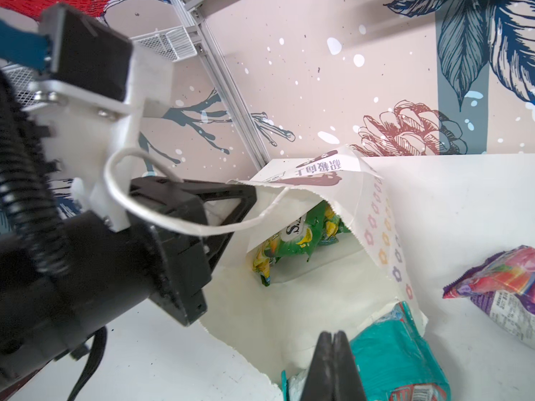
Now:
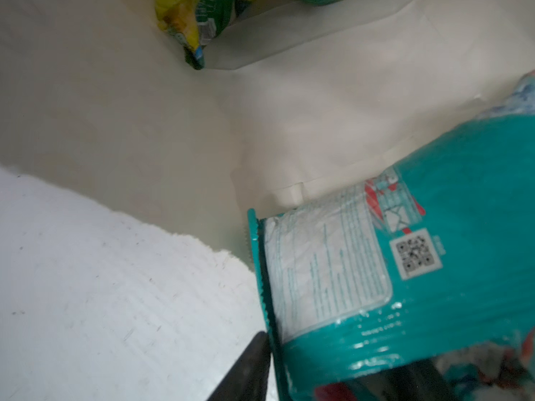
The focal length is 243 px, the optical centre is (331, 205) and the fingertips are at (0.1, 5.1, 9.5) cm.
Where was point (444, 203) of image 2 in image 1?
[361, 353]
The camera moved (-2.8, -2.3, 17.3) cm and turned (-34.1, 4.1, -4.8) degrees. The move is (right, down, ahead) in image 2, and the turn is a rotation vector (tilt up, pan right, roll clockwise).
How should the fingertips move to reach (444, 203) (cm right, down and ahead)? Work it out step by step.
Same point in image 1: (361, 353)
Lens distortion: small
Corrected for the turn = (361, 353) rotated by (34.1, -4.1, 4.8) degrees = (335, 194)
Parallax in x = 335 - 444 = -109 px
Pixels from centre = 335 - 331 = 4 px
Depth = (focal length * move right - pixels from centre * move ahead) / parallax = (243 * (-2.8) - 4 * 17.3) / (-109) = (-680.4 - 69.2) / (-109) = -749.6 / (-109) = 6.9 cm
Right of the camera = (x - centre x) * depth / focal length = (444 - 331) * 6.9 / 243 = 3.2 cm
Down from the camera = (y - centre y) * depth / focal length = (203 - 205) * 6.9 / 243 = -0.1 cm
From the fingertips = (right, down, depth) - fingertips = (3.2, -0.1, 6.9) - (0.1, 5.1, 9.5) = (3.1, -5.2, -2.6) cm
Would the fingertips close on that exact spot? no
